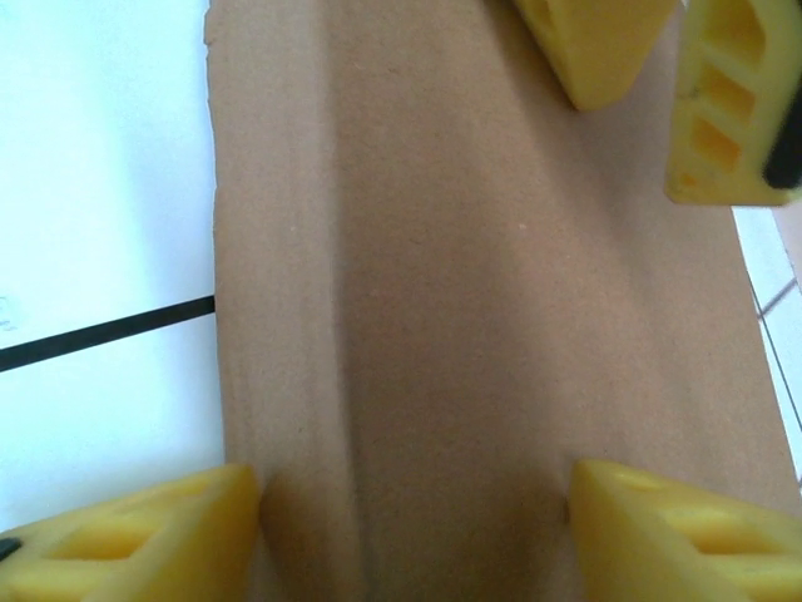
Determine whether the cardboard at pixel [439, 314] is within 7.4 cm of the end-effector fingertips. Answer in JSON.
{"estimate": true}
